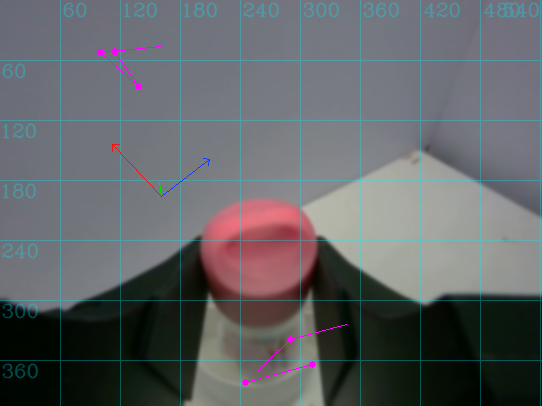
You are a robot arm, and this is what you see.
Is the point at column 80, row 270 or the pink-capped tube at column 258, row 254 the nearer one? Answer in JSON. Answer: {"result": "pink-capped tube at column 258, row 254"}
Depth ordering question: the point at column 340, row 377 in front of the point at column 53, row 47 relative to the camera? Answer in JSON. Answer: {"result": true}
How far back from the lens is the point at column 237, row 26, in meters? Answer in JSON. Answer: {"result_m": 0.339}
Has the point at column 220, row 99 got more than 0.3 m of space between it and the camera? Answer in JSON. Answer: {"result": true}
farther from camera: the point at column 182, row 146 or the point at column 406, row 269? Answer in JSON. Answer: {"result": "point at column 406, row 269"}
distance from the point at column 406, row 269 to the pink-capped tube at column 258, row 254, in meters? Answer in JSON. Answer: {"result_m": 0.431}
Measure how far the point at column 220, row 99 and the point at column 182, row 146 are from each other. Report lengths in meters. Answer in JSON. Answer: {"result_m": 0.069}
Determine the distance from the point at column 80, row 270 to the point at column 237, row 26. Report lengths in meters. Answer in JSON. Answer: {"result_m": 0.327}
